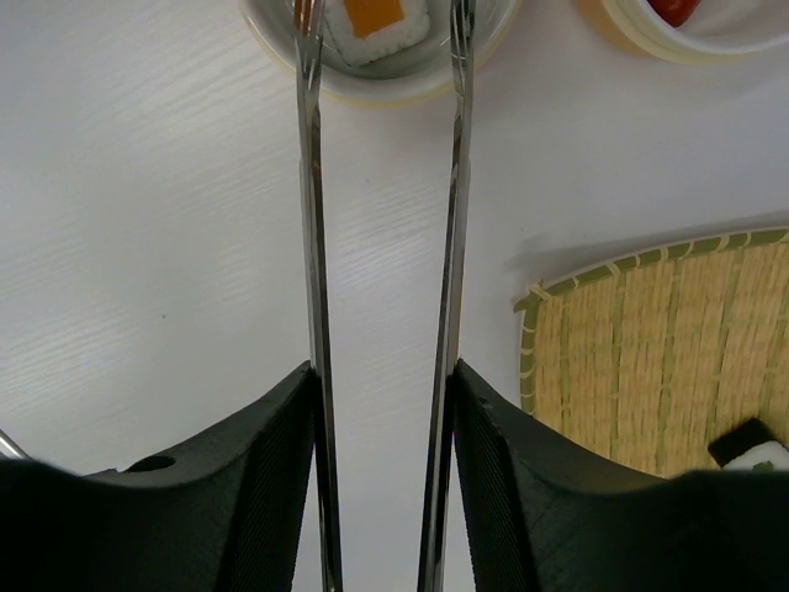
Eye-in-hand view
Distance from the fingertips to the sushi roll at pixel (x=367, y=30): 14 centimetres.
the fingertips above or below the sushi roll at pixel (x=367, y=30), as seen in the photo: Below.
